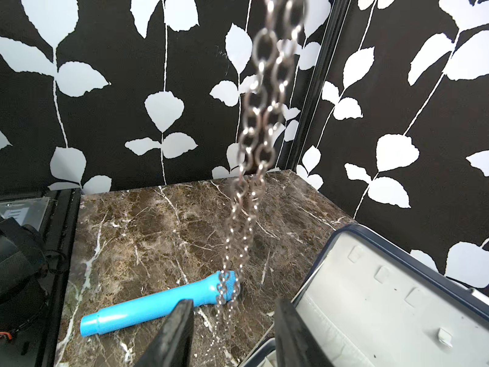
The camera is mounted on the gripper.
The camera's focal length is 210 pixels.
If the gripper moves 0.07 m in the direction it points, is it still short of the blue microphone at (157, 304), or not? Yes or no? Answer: Yes
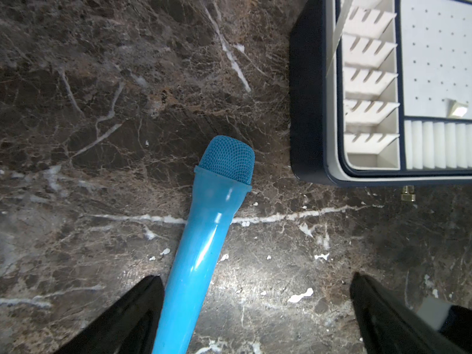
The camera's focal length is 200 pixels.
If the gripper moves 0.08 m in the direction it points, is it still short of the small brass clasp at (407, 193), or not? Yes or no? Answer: Yes
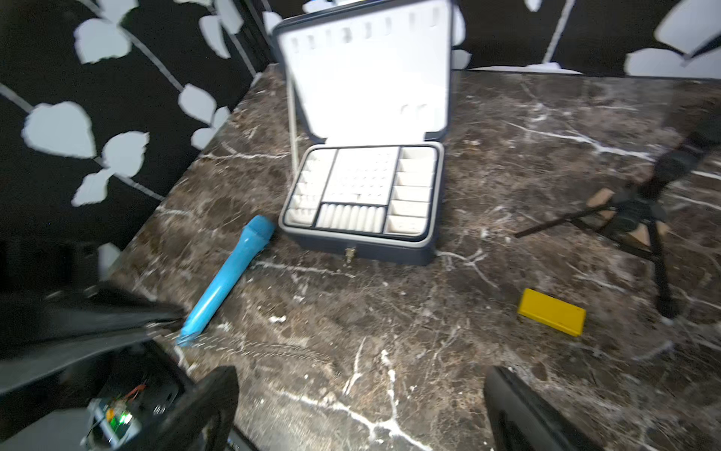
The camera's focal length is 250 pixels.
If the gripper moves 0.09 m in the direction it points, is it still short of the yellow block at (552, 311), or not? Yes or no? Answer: Yes
